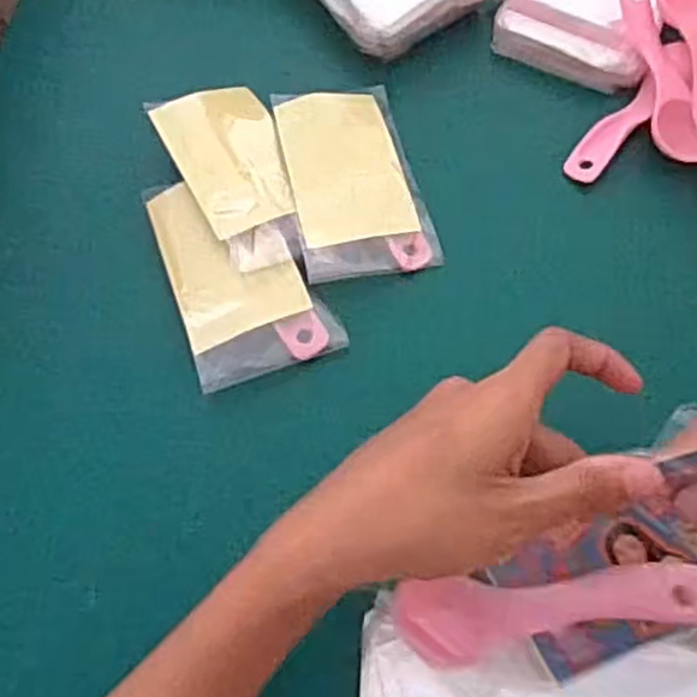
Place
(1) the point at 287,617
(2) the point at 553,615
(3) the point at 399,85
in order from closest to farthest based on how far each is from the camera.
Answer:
(1) the point at 287,617
(2) the point at 553,615
(3) the point at 399,85

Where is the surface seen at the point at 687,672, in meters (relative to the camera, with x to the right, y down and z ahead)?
(0.130, 0.119, 0.335)

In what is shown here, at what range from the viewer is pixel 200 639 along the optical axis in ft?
0.90

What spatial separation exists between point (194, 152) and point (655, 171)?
0.25m

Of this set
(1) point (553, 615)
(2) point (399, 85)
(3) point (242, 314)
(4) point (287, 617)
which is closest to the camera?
(4) point (287, 617)

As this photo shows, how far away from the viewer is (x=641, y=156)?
1.360 ft

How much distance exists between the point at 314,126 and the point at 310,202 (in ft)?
0.16

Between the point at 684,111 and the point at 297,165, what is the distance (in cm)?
20.9

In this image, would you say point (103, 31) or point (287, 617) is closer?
point (287, 617)

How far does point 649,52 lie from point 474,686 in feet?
1.06

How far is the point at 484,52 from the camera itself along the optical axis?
449mm

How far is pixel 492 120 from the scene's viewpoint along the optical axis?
437 millimetres

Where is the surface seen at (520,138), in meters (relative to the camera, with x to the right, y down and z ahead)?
(0.097, -0.119, 0.433)

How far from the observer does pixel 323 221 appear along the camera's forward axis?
0.40 m

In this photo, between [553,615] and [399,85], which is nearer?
[553,615]

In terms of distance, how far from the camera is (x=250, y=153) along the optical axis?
0.41 metres

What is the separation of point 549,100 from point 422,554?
0.28 m

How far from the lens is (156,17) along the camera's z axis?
47.2cm

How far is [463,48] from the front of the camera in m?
0.45

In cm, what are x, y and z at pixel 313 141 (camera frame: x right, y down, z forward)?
(-1.9, -11.4, 41.9)

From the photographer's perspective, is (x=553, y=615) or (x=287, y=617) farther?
(x=553, y=615)

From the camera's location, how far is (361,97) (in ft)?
1.42

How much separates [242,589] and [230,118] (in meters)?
0.25
